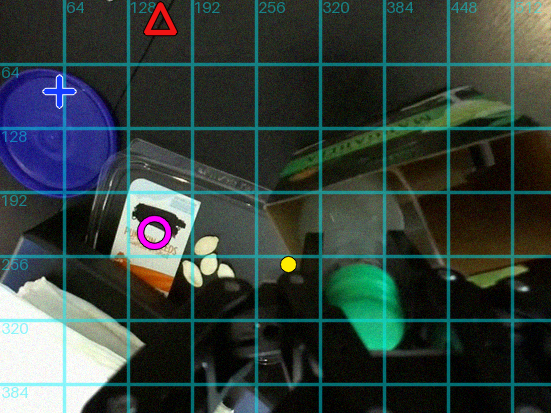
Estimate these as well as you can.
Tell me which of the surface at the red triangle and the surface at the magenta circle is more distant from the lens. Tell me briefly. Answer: Looks like the surface at the magenta circle.
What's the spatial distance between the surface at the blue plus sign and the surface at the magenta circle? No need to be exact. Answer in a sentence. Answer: It's about 5 inches.
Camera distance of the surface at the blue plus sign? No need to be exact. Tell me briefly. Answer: 11 inches, roughly.
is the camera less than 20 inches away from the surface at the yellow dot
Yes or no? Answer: yes
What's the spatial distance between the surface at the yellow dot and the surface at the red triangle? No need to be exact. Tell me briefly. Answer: Close to 7 inches.
